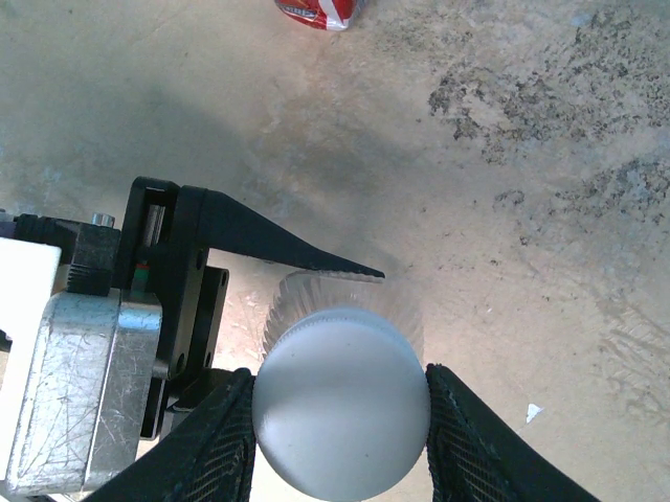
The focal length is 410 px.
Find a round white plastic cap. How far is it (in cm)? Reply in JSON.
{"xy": [342, 397], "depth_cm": 9.0}
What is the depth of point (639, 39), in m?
0.29
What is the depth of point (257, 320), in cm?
29.3
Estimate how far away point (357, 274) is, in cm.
16.6
